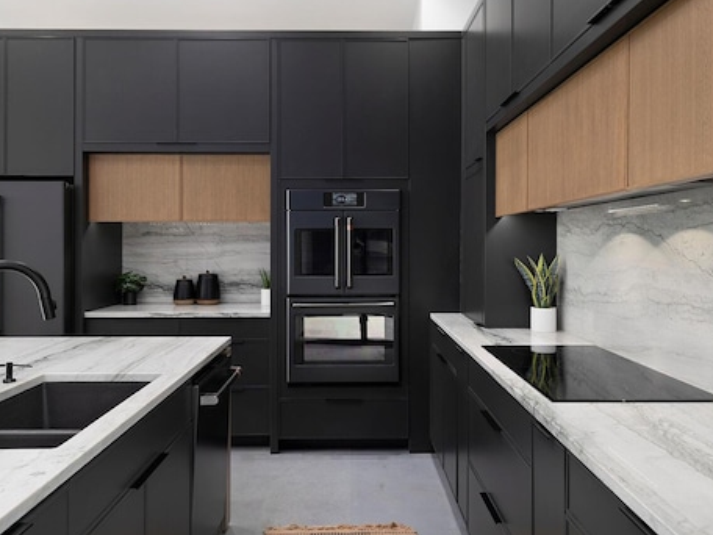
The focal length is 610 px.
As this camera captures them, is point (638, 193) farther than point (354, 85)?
No

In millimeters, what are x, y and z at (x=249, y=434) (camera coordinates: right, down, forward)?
(-687, 1066, 3927)

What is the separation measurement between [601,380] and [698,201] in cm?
64

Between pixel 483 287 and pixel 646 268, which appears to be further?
pixel 483 287

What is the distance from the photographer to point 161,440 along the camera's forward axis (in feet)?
5.92

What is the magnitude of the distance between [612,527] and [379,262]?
9.16 ft

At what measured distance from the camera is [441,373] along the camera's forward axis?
3.43 m

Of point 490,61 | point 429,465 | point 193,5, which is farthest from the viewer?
point 193,5

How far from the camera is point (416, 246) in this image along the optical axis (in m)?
3.90

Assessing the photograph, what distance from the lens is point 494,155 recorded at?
10.4 feet

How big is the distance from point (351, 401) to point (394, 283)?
803mm

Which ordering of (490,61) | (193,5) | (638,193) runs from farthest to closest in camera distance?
(193,5)
(490,61)
(638,193)

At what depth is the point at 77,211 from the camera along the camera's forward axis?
154 inches

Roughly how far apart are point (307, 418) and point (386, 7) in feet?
9.79

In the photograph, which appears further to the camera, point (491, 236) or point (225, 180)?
point (225, 180)

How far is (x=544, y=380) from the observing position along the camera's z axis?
187 cm

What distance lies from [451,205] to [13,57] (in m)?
2.94

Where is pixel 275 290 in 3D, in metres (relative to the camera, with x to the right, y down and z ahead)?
(-0.51, 0.14, 3.88)

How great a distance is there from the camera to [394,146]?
12.8 ft

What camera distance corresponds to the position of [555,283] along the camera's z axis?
3.03 metres

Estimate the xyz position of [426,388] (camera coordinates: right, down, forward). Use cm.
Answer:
(45, 78, 392)

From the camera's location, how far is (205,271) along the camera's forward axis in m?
4.52

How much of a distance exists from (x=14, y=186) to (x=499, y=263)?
294cm
